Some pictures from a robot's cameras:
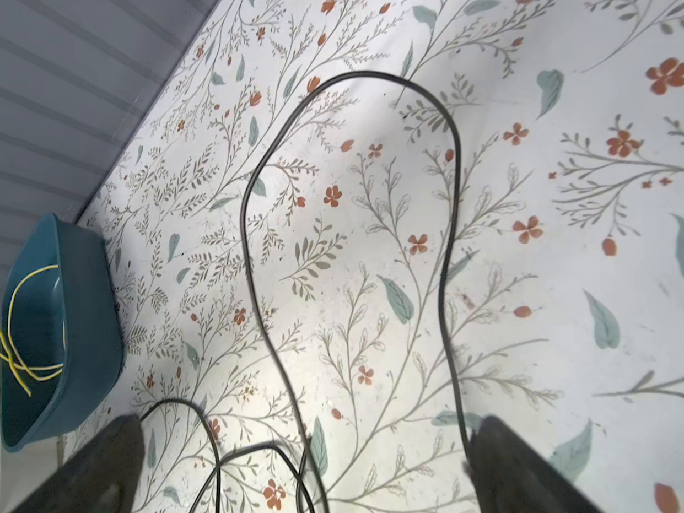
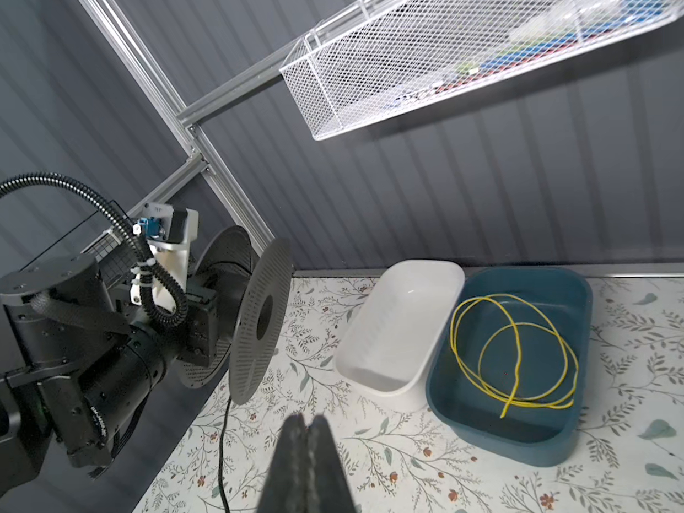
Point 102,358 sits 27.0 cm from the camera.
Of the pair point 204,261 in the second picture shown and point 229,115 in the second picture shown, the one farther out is point 229,115 in the second picture shown.
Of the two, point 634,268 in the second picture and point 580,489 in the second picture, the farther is point 634,268 in the second picture.
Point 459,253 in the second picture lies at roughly 73.8 cm from the camera.
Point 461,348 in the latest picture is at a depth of 57.7 cm.
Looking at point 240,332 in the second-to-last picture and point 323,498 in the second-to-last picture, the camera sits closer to point 323,498 in the second-to-last picture.
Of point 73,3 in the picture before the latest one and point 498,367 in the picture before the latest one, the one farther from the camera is point 73,3 in the picture before the latest one.
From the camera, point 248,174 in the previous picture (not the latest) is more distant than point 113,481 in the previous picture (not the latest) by 26.6 cm.
